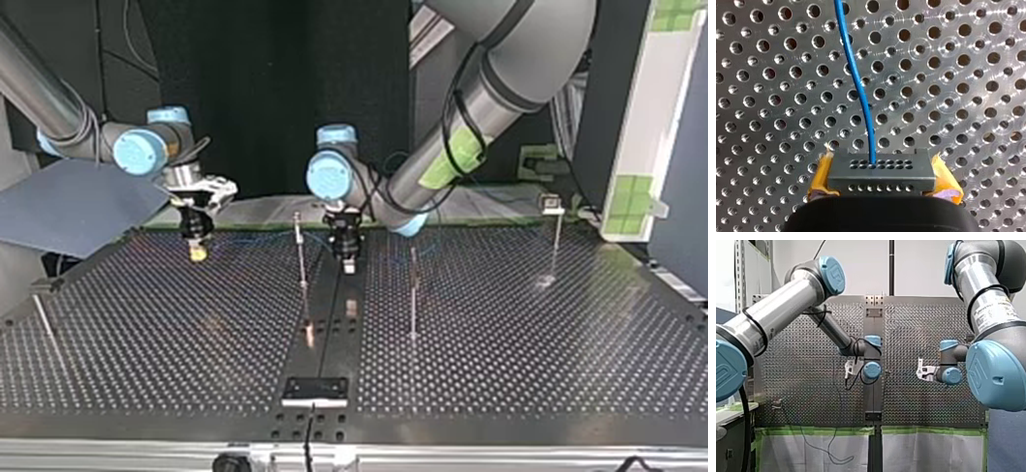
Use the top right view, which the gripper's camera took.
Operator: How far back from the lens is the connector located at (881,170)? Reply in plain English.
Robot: Seen from the camera, the connector located at (881,170) lies at a depth of 12.2 centimetres.
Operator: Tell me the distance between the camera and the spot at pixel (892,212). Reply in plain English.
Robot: Along the camera's viewing axis, the spot at pixel (892,212) is 8.5 centimetres out.
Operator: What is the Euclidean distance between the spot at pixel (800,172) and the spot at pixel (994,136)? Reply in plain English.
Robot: The spot at pixel (800,172) and the spot at pixel (994,136) sit about 15.8 centimetres from each other.
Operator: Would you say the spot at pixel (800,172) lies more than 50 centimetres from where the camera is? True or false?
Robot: false
